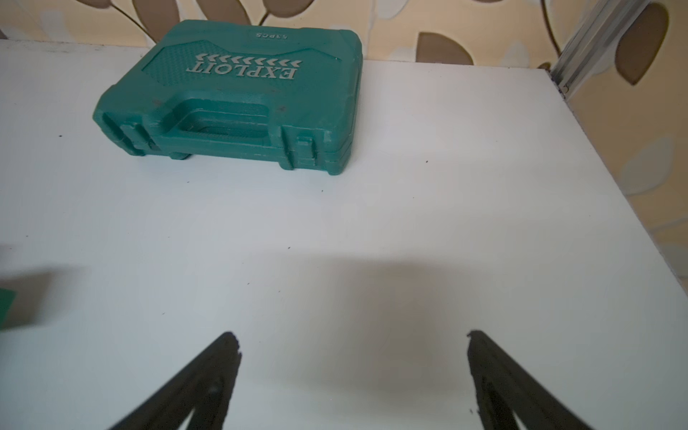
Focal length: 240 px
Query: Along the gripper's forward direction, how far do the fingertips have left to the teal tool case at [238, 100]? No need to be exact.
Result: 20 cm or so.
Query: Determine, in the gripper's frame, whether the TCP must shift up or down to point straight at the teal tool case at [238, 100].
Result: Go up.
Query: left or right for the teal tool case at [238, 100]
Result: Easy: left.
